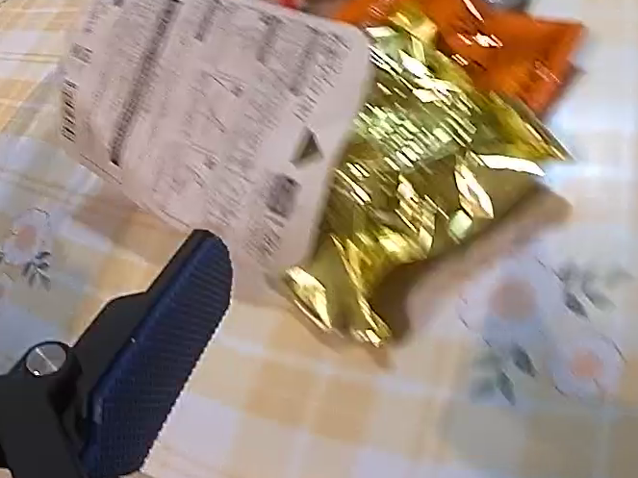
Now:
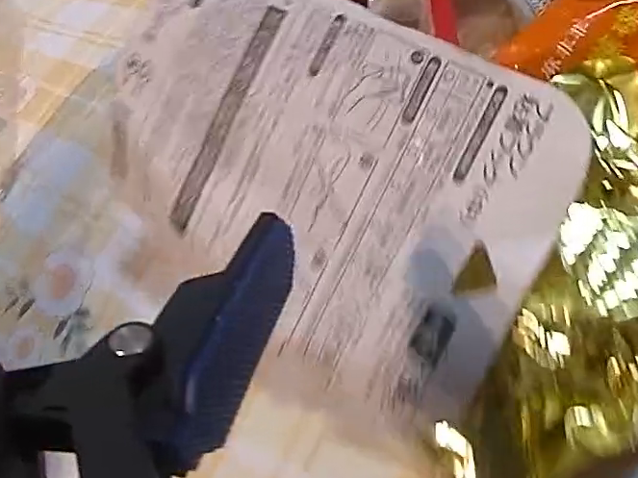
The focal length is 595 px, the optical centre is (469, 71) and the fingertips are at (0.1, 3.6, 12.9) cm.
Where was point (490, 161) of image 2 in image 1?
[314, 78]
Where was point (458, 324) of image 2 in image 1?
[299, 186]
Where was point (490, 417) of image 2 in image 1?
[331, 260]
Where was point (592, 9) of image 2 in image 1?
out of view
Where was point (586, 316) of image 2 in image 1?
[381, 170]
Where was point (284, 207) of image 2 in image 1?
[185, 130]
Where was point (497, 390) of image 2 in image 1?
[331, 234]
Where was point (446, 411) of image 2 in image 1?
[299, 256]
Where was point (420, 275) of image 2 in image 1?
[274, 158]
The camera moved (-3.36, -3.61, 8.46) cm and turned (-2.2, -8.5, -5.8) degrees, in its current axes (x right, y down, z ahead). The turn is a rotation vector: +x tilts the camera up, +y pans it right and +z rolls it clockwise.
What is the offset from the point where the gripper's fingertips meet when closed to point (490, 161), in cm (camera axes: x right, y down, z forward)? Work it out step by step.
Same point in image 1: (314, 78)
Lens distortion: small
With the camera's turn undone = (314, 78) rotated by (2.2, 8.5, 5.8) degrees = (406, 44)
Parallax in y = 44 - 161 = -117 px
Pixels from centre = 44 - 71 = -27 px
Depth = (focal length * move down - pixels from centre * move ahead) / parallax = (595 * (-3.61) - (-27) * 8.46) / (-117) = (-2147.95 - (-228.42)) / (-117) = -1919.53 / (-117) = 16.4 cm
Right of the camera = (x - centre x) * depth / focal length = (490 - 469) * 16.4 / 595 = 0.6 cm
Down from the camera = (y - centre y) * depth / focal length = (161 - 71) * 16.4 / 595 = 2.5 cm
Offset = (right, down, depth) - fingertips = (0.6, 2.5, 16.4) - (0.1, 3.6, 12.9) = (0.5, -1.1, 3.5) cm
If I closed now, would that point be between the fingertips? no
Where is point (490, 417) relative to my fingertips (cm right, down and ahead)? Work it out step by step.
Same point in image 1: (331, 260)
Lens distortion: too large to triangulate
Depth by eye: about 13.9 cm
Right of the camera: about 0.6 cm
Down from the camera: about 9.2 cm
Offset = (right, down, depth) - fingertips = (0.6, 9.2, 13.9) - (0.1, 3.6, 12.9) = (0.5, 5.6, 1.0) cm
If I closed now, would that point be between the fingertips? no
